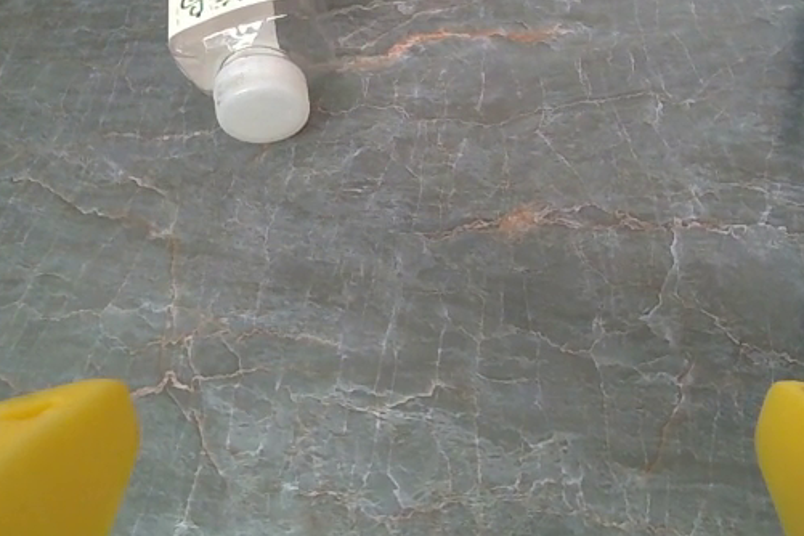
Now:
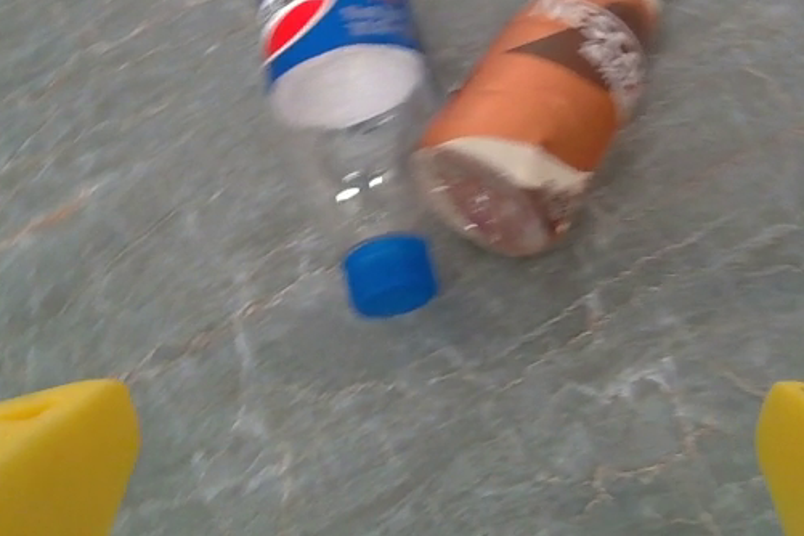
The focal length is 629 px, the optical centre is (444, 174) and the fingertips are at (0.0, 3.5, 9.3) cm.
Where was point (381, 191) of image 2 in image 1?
out of view
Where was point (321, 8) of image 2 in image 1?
out of view
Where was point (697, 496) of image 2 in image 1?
out of view
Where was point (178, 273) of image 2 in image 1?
[628, 151]
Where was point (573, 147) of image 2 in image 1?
out of view
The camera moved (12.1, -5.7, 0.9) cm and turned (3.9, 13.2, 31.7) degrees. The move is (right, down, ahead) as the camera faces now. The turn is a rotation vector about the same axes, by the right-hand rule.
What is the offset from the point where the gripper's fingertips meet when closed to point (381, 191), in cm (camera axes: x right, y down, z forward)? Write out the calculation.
In image 1: out of view, so can't triangulate
Estimated depth ≈ 21.6 cm
Right of the camera = (x - centre x) · depth / focal length = (381 - 444) · 21.6 / 629 = -2.2 cm
Down from the camera = (y - centre y) · depth / focal length = (191 - 174) · 21.6 / 629 = 0.6 cm
From the fingertips = (right, down, depth) - fingertips = (-2.2, 0.6, 21.6) - (0.0, 3.5, 9.3) = (-2.2, -2.9, 12.3) cm
Would the fingertips close on that exact spot? no
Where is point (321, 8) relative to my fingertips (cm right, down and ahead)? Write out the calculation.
In image 1: out of view, so can't triangulate
Estimated depth ≈ 24.4 cm
Right of the camera = (x - centre x) · depth / focal length = (321 - 444) · 24.4 / 629 = -4.8 cm
Down from the camera = (y - centre y) · depth / focal length = (8 - 174) · 24.4 / 629 = -6.4 cm
From the fingertips = (right, down, depth) - fingertips = (-4.8, -6.4, 24.4) - (0.0, 3.5, 9.3) = (-4.8, -9.9, 15.1) cm
Would the fingertips close on that exact spot? no
